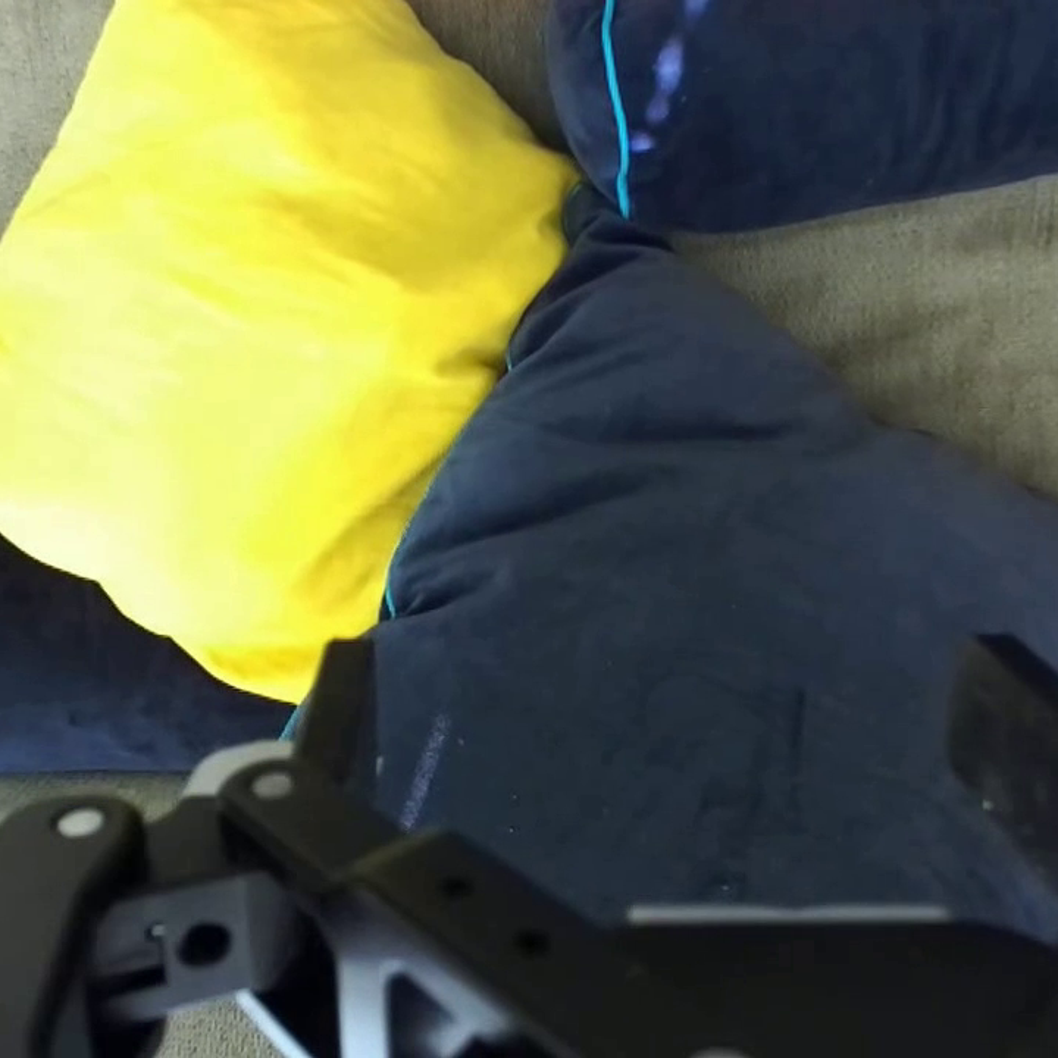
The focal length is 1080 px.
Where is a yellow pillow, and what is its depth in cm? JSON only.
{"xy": [275, 259], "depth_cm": 54.8}
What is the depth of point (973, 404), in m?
0.673
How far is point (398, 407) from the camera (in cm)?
55.8
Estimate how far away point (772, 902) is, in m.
0.453
